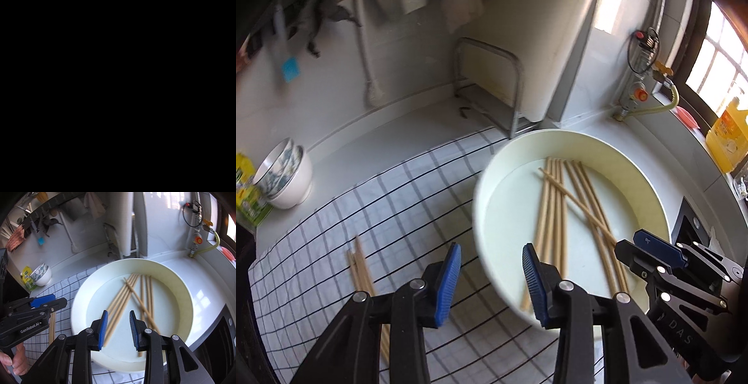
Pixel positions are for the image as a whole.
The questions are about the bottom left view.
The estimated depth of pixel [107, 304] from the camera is 10.0 inches.
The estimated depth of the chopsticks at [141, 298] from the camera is 9.6 inches.
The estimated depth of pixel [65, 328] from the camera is 10.0 inches.
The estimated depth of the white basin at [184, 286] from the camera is 7.1 inches.
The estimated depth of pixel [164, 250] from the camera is 12.4 inches.
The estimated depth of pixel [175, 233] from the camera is 10.2 inches.
